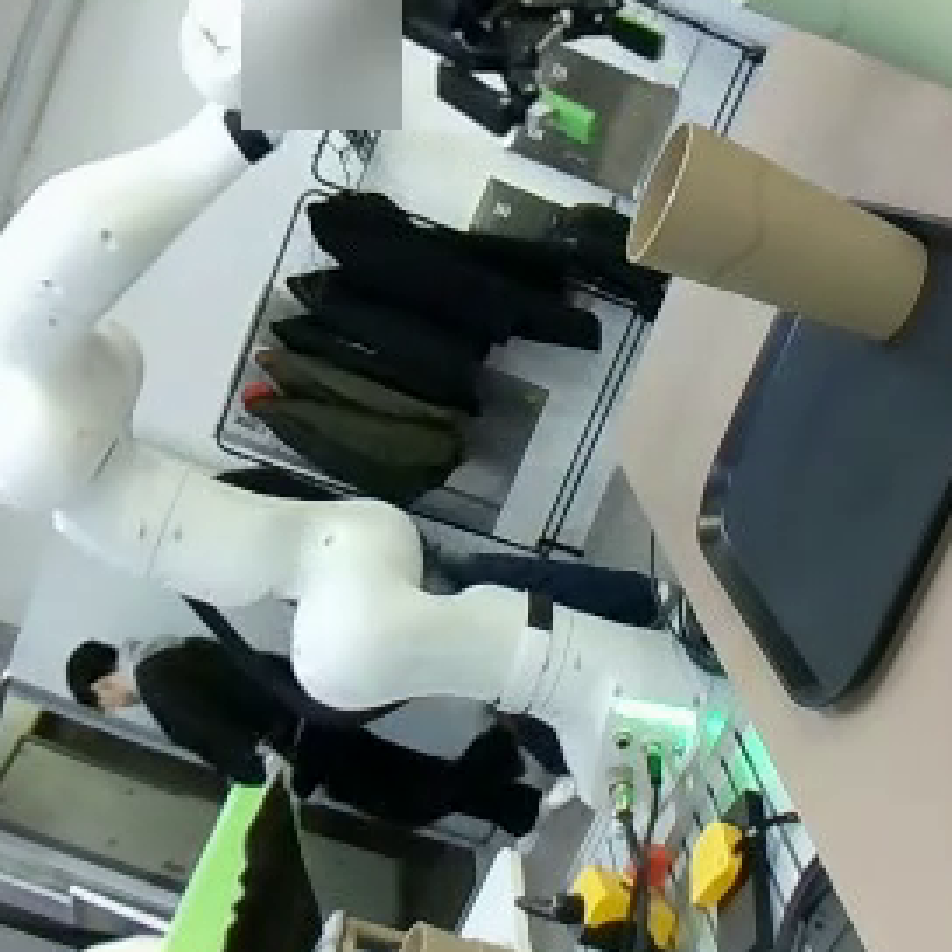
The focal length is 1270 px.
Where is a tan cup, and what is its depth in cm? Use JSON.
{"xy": [729, 218], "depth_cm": 65.5}
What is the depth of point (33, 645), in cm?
430.1
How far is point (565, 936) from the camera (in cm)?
114.9
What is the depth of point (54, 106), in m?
4.231
